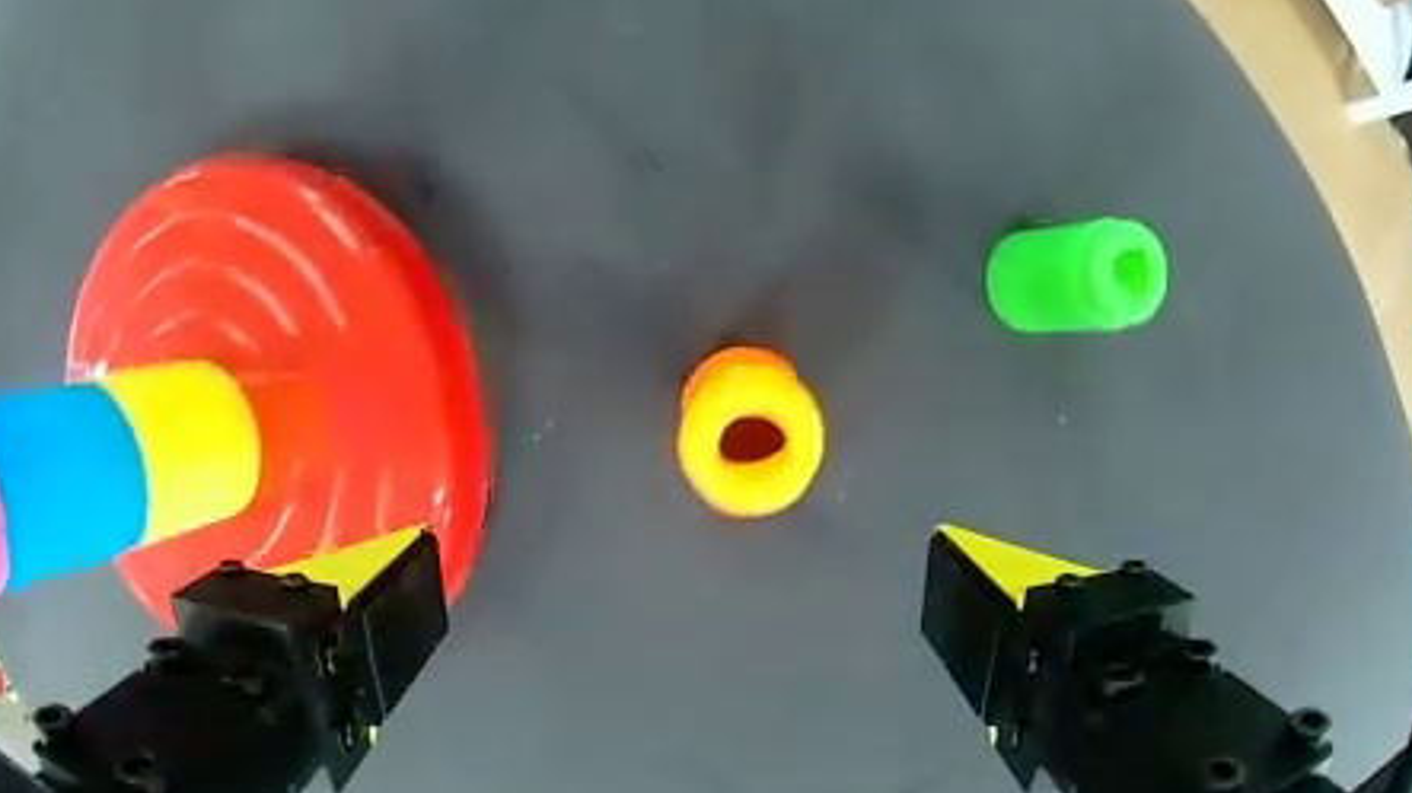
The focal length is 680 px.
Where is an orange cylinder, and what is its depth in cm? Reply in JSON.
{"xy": [750, 444], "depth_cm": 13.1}
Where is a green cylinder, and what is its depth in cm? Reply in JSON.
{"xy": [1098, 275], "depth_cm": 12.7}
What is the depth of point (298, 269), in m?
0.159
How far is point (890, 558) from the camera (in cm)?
17.7
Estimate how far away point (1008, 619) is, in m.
0.076
